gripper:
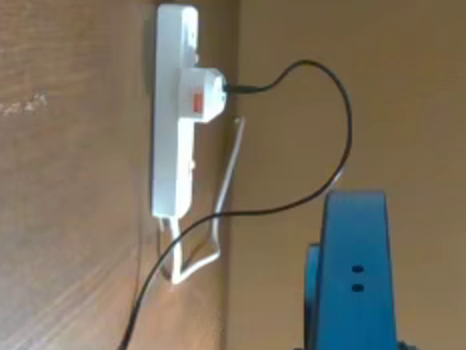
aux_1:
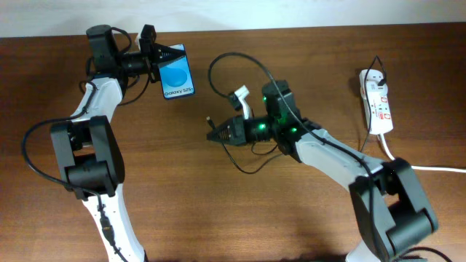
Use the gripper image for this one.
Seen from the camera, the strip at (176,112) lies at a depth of 0.627 m.
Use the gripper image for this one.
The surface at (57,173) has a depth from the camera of 0.450 m.
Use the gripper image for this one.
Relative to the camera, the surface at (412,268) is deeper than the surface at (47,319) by 0.565 m.
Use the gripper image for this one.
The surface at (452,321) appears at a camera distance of 1.029 m.
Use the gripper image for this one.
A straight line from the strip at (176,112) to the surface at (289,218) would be 0.467 m long.
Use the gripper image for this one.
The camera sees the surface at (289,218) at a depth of 1.053 m.
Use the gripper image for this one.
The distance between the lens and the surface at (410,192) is 0.997 m.
